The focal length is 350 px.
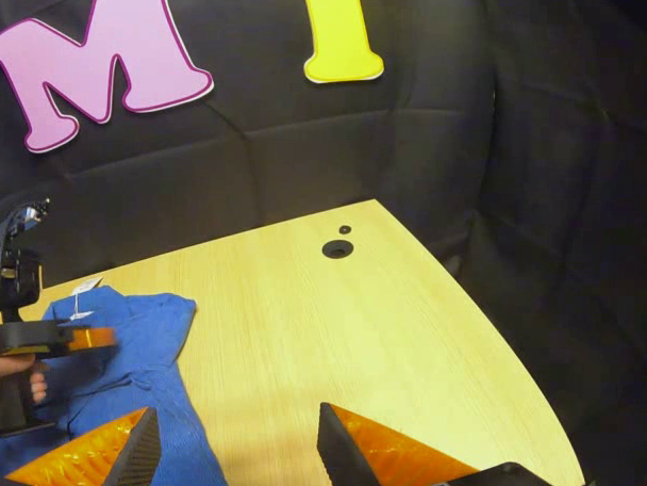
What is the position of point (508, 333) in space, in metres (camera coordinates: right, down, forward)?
(0.515, 0.244, 0.800)

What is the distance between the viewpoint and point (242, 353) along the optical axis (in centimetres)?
42.1

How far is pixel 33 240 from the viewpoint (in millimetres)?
535

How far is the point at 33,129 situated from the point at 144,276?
0.403 m

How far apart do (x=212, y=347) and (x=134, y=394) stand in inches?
5.21

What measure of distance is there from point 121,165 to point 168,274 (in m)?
0.255

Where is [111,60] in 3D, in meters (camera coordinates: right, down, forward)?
(-0.304, -0.351, 0.398)

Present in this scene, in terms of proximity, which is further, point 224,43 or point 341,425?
point 224,43

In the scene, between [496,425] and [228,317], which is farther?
[228,317]

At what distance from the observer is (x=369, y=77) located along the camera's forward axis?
0.557 meters

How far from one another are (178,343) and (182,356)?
0.022 m

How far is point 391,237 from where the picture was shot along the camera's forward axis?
63.6 cm

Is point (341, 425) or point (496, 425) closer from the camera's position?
point (341, 425)

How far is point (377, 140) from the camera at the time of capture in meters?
0.648

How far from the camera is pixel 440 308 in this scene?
0.462 metres

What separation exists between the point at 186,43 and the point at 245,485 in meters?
0.674

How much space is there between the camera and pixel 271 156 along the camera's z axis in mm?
609

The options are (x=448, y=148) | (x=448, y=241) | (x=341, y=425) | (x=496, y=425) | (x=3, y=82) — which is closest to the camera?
(x=341, y=425)

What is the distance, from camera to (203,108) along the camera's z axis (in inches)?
20.06

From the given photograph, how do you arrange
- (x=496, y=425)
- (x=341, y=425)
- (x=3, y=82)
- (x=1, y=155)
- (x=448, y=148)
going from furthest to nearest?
(x=448, y=148) → (x=1, y=155) → (x=3, y=82) → (x=496, y=425) → (x=341, y=425)

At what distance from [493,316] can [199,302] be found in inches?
30.12

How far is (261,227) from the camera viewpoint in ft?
2.329

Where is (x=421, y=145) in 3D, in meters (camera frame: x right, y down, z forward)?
(0.218, -0.232, 0.683)
